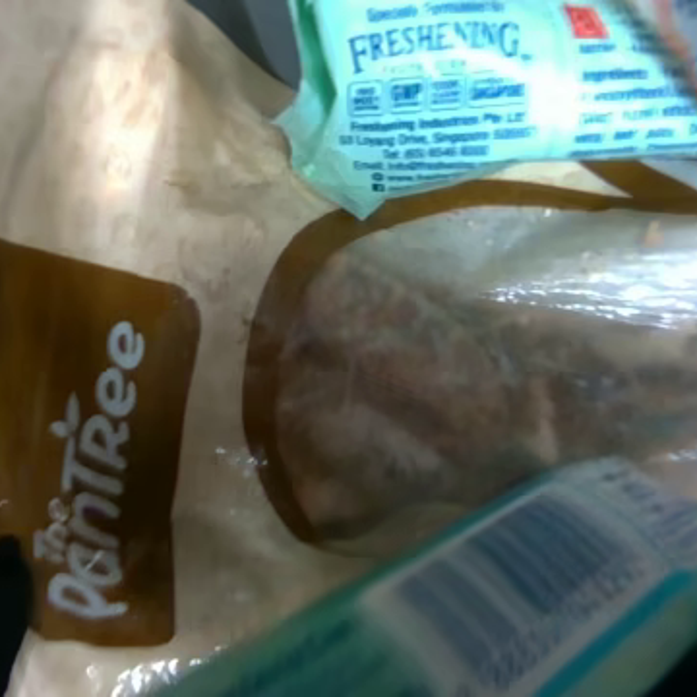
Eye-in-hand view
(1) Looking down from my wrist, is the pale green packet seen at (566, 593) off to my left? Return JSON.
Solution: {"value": false}
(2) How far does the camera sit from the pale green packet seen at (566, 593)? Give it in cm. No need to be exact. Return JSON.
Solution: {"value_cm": 7}
